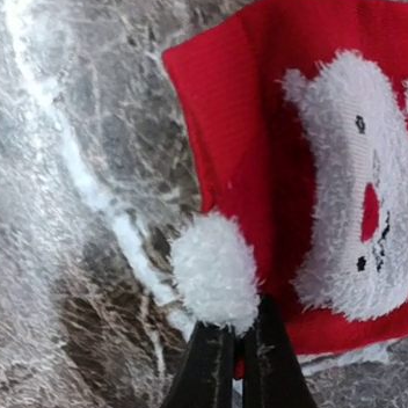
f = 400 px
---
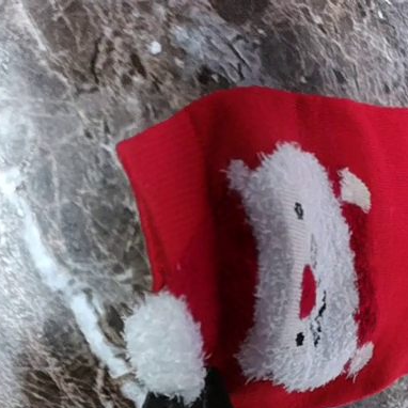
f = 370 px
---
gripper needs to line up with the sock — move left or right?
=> Right
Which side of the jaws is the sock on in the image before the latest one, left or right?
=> Right
